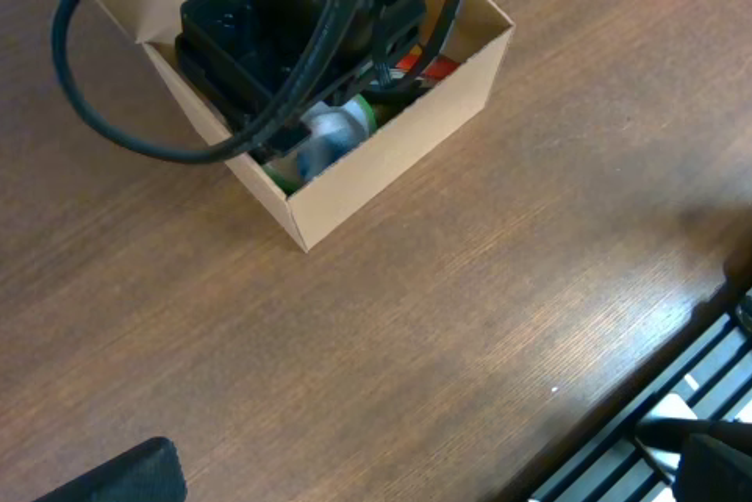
1. How far am I from the box at column 315, row 210, measured at the fingertips? A rough figure will do.
25 centimeters.
